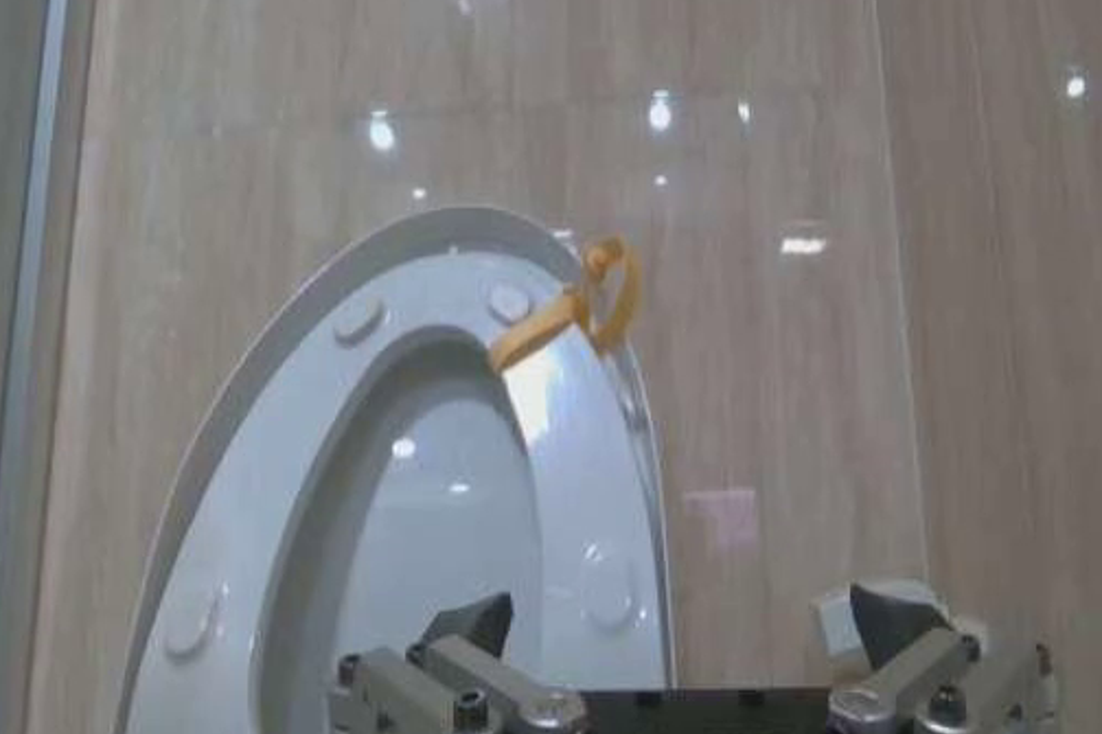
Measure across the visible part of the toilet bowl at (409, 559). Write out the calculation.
Real size ≈ 37.4 cm
Opposite edges: (152, 559), (662, 559)
Size in the image = 662 - 152 = 510 px
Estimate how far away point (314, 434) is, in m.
0.553
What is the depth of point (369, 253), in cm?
64.9
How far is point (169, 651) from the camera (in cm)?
47.9
